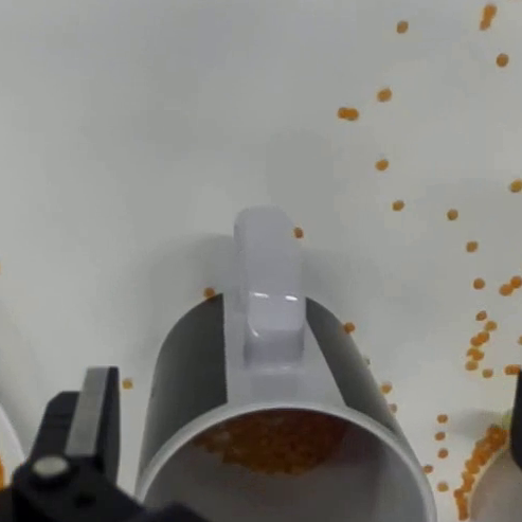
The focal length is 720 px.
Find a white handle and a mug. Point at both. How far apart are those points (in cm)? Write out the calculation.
White handle: pixel (272, 306), depth ≈ 20.1 cm
Mug: pixel (277, 451), depth ≈ 30.0 cm
Offset in the image plane ≈ 6.3 cm
Depth offset = 30.0 − 20.1 = 9.9 cm
Distance = √(offset in the image plane² + depth offset²) = √(6.3² + 9.9²) = 11.7 cm
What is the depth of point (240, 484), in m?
0.295
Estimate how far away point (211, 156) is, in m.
0.268
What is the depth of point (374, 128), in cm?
26.3
